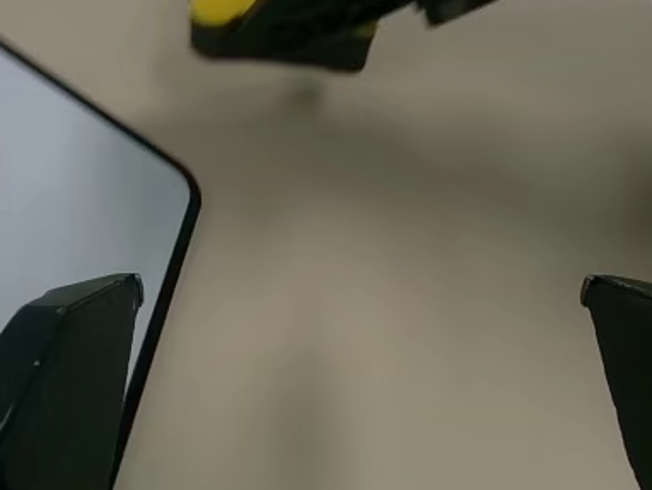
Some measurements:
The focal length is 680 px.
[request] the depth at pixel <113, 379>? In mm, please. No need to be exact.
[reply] about 90 mm
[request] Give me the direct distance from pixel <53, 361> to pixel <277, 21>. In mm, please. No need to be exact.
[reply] about 169 mm
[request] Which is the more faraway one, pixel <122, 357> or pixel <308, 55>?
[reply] pixel <308, 55>
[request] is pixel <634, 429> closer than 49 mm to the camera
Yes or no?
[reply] no
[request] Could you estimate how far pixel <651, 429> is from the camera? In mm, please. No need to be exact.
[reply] about 86 mm
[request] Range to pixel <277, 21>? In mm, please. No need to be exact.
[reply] about 215 mm
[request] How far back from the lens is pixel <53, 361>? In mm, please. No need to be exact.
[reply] about 69 mm
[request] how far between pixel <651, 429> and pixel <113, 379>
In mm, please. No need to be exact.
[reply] about 70 mm
